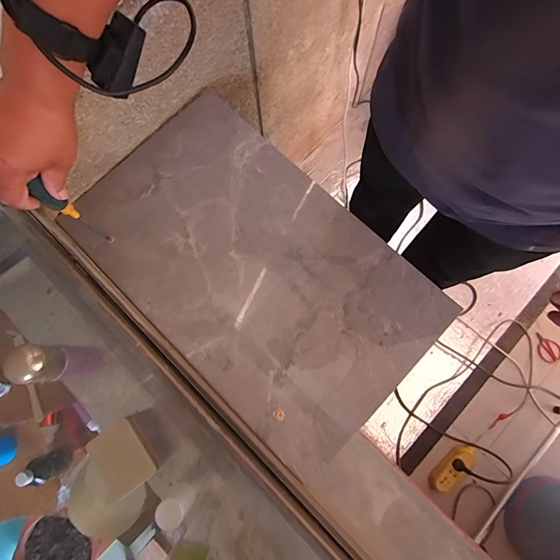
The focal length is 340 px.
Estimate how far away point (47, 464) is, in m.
0.728
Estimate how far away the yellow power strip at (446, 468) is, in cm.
104.6
